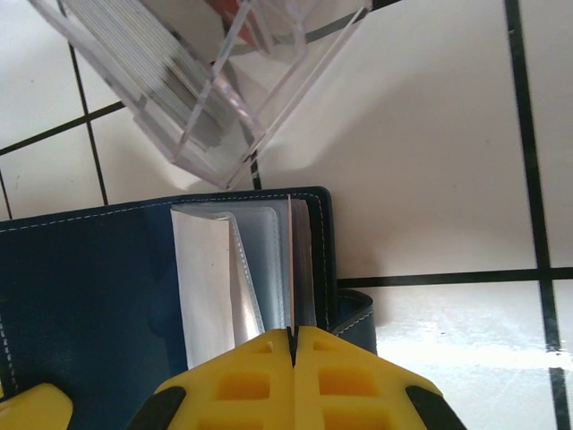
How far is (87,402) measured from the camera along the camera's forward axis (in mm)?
141

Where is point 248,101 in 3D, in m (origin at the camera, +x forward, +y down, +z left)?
(0.150, -0.050, 0.016)

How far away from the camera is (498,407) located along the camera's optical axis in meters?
0.13

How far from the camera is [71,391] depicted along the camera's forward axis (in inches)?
5.38

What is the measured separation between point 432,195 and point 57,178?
8.37 inches

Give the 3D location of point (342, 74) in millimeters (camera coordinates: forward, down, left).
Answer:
(132, -54, -21)

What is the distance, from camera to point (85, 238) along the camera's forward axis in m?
0.14

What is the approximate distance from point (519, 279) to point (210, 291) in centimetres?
10.8

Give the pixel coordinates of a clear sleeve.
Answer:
(253, 273)

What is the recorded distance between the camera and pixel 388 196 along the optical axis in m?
0.13

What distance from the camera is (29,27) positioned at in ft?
0.67

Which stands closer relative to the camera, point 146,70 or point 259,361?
point 259,361

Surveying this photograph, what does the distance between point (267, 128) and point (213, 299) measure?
0.238 ft

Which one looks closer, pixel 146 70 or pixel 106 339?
pixel 146 70

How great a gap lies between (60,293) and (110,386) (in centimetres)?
4.7

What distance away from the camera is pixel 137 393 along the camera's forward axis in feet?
0.52

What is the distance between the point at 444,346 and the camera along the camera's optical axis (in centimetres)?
13.1
